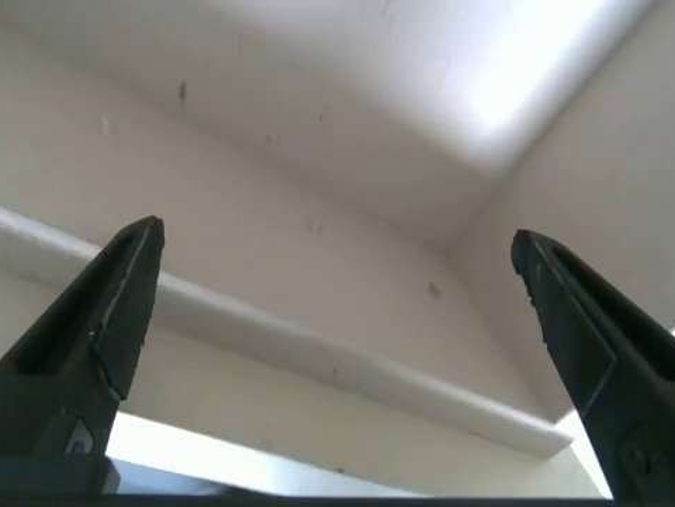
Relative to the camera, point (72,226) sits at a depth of 12.5 centimetres.
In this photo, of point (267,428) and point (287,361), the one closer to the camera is point (267,428).
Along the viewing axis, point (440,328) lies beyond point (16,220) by 9.3 centimetres.
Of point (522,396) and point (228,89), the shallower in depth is point (522,396).
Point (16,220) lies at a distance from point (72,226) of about 1.4 centimetres.
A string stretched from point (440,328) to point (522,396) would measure 4.4 centimetres.
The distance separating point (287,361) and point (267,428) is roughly 2.6 centimetres.
